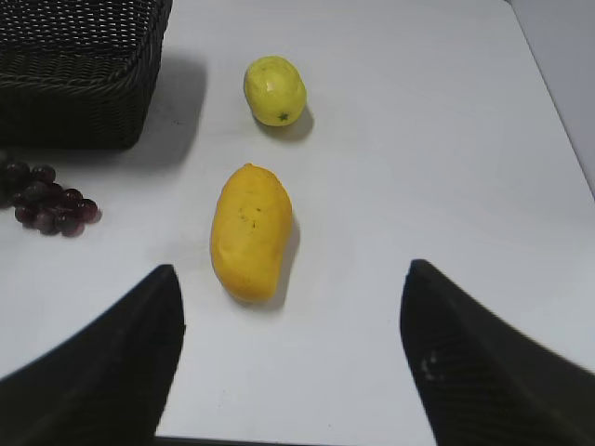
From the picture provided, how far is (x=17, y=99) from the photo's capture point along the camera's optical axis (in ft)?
1.141

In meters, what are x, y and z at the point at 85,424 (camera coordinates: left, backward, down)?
(0.032, -0.070, 0.033)

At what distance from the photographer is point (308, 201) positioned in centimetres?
39.0

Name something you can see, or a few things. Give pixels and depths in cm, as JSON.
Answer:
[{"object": "orange-yellow mango", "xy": [250, 230], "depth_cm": 31.5}, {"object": "lemon", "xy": [273, 90], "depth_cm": 40.2}]

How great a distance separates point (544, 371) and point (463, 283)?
29.0 cm

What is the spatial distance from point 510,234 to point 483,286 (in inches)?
2.24

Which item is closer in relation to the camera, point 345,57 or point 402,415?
point 402,415

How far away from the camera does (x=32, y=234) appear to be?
36.6 cm

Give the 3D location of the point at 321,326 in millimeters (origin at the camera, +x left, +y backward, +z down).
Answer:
(-15, -325, 86)

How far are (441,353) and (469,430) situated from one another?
1.6cm

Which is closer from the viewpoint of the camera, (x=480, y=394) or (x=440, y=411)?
(x=480, y=394)

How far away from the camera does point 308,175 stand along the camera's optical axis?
16.03 inches

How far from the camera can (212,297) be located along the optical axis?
337 mm

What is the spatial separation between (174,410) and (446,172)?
0.291 m

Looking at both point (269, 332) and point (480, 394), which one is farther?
point (269, 332)

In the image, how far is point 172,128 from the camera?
43.8 cm

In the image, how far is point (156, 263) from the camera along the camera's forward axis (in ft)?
1.156

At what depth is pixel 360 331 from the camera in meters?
0.323
